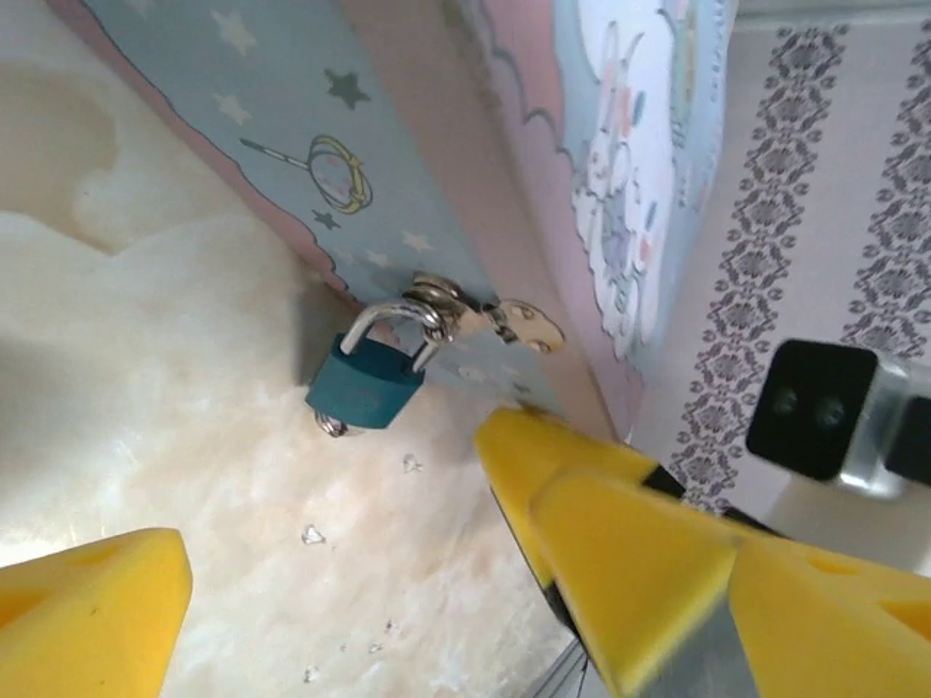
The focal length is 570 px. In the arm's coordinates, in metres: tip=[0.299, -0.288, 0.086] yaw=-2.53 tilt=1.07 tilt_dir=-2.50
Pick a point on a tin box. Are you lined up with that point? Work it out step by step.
Tin box: pixel (291, 102)
Where the gripper would land if lowered vertically: (172, 441)
Gap right in the image ≈ 0.008 m
Gap up in the image ≈ 0.069 m
Image right, in the arm's axes = (cos(yaw), sin(yaw)) = (cos(-2.53), sin(-2.53)) = (-0.819, -0.574)
Image up, in the arm's axes = (-sin(yaw), cos(yaw)) = (0.574, -0.819)
Move = gap right * image right + gap up * image up = 0.008 * (-0.819, -0.574) + 0.069 * (0.574, -0.819) = (0.033, -0.061) m
New position = tip + move = (0.299, -0.288) + (0.033, -0.061) = (0.332, -0.349) m
Distance to move = sqrt(0.033^2 + (-0.061)^2) = 0.069 m
Lined up (within 0.02 m)? 0.069 >= 0.02, so no
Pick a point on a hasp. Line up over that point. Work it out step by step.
Hasp: pixel (480, 313)
Where the gripper would land if lowered vertically: (172, 441)
Gap right in the image ≈ 0.047 m
Gap up in the image ≈ 0.025 m
Image right, in the arm's axes = (cos(yaw), sin(yaw)) = (cos(-2.53), sin(-2.53)) = (-0.819, -0.574)
Image up, in the arm's axes = (-sin(yaw), cos(yaw)) = (0.574, -0.819)
Move = gap right * image right + gap up * image up = 0.047 * (-0.819, -0.574) + 0.025 * (0.574, -0.819) = (-0.024, -0.047) m
New position = tip + move = (0.299, -0.288) + (-0.024, -0.047) = (0.275, -0.335) m
Distance to move = sqrt((-0.024)^2 + (-0.047)^2) = 0.053 m
Already lined up (within 0.02 m)? 0.053 >= 0.02, so no
